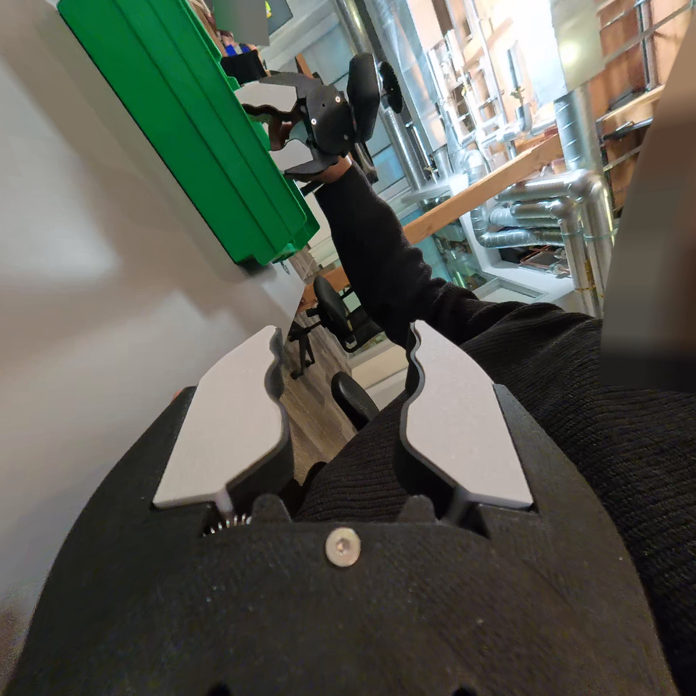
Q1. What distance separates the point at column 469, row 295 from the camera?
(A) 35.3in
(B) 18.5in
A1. B

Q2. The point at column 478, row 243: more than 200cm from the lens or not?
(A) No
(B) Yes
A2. B

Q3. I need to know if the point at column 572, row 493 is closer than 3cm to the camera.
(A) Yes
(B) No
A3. B

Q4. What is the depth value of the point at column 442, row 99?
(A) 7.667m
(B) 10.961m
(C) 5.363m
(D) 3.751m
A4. D

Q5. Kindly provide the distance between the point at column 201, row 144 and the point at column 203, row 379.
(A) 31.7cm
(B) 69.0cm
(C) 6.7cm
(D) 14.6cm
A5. A

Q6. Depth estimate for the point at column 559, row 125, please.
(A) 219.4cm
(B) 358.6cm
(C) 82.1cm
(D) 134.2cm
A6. A

